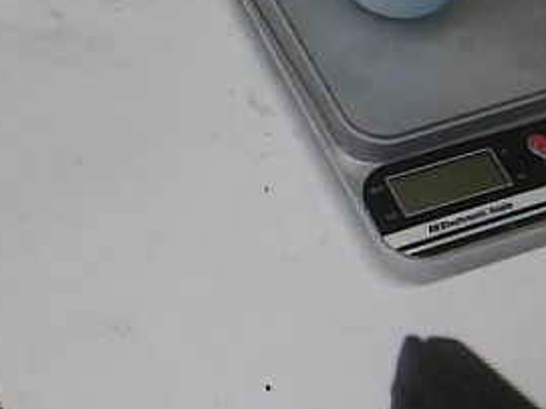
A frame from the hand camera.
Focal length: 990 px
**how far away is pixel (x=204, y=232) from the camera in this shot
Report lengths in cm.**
43.9 centimetres

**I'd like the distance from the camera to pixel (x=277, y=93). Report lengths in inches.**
19.1 inches

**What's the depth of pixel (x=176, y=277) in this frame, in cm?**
42.5 centimetres

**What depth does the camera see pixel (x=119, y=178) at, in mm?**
448 millimetres

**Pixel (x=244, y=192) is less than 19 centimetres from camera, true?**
no

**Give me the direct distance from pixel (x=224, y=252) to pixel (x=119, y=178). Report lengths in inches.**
2.4 inches

